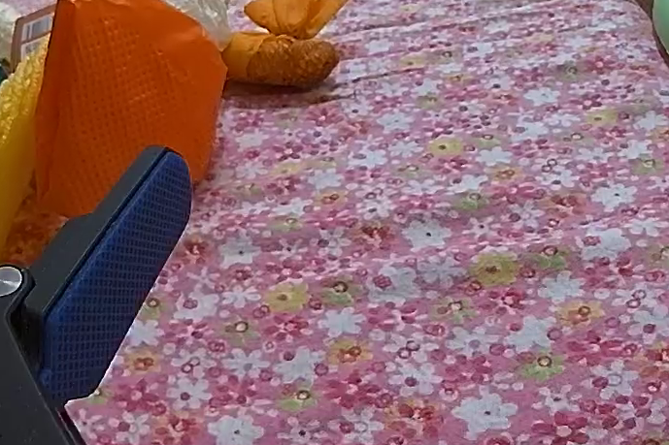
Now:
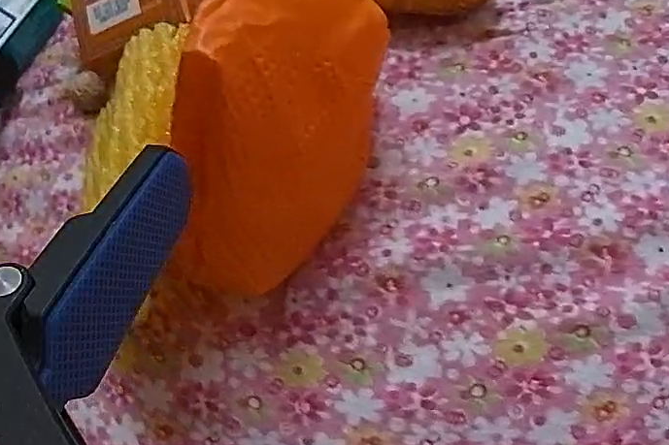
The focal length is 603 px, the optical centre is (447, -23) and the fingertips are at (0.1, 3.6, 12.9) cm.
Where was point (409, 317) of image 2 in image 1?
[202, 272]
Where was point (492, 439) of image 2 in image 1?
[243, 368]
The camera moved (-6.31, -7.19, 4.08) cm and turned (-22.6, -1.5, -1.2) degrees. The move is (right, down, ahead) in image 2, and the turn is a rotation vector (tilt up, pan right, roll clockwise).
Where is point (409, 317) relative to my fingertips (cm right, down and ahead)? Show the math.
Same point in image 1: (202, 272)
Lens distortion: noticeable, but triangulation still works here
Without the rotation = (202, 272) rotated by (22.6, 1.5, 1.2) degrees = (240, 8)
Disparity in y = 8 - 317 = -309 px
Pixels from centre = 8 - (-23) = 31 px
Depth = (focal length × move down - pixels from centre × move ahead) / disparity = (603 × (-7.19) - 31 × 4.08) / (-309) = (-4335.57 - 126.48) / (-309) = -4462.05 / (-309) = 14.4 cm
Right of the camera ≈ -1.0 cm
Down from the camera ≈ 9.2 cm
From the fingertips = (right, down, depth) - fingertips = (-1.0, 9.2, 14.4) - (0.1, 3.6, 12.9) = (-1.1, 5.6, 1.5) cm
Between the fingers? no
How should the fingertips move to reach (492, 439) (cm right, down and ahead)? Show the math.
Same point in image 1: (243, 368)
Lens distortion: too large to triangulate
Depth ≈ 11.8 cm
Right of the camera ≈ 1.1 cm
Down from the camera ≈ 11.7 cm
From the fingertips = (right, down, depth) - fingertips = (1.1, 11.7, 11.8) - (0.1, 3.6, 12.9) = (1.0, 8.1, -1.1) cm
Between the fingers? no
